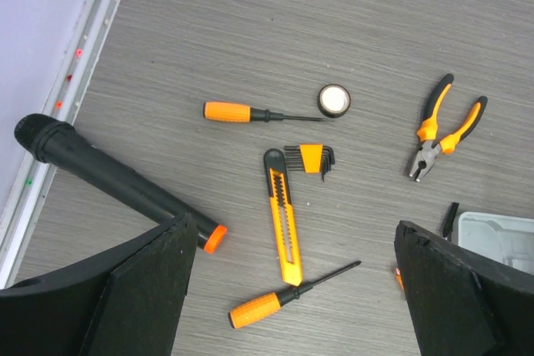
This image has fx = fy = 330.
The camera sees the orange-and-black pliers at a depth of 418 millimeters.
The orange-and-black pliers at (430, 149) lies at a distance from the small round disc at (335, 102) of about 134 millimeters.
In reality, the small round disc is 42 millimeters wide.
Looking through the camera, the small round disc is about 420 millimeters away.
